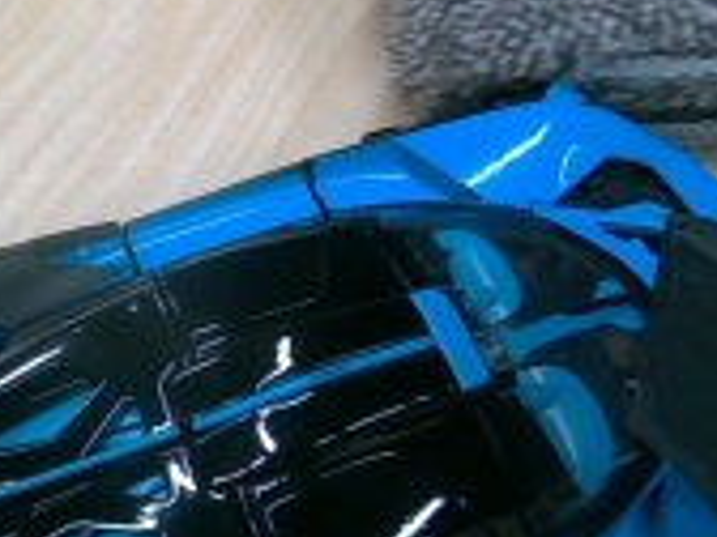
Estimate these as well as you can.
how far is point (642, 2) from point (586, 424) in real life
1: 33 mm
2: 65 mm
2
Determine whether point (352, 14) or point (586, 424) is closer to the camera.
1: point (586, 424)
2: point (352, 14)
1
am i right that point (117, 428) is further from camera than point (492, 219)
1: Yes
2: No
2
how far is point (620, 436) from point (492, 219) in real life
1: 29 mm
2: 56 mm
1
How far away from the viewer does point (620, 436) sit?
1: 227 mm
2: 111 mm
2
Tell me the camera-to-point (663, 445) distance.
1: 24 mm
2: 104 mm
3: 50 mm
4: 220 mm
2
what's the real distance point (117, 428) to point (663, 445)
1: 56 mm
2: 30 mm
1
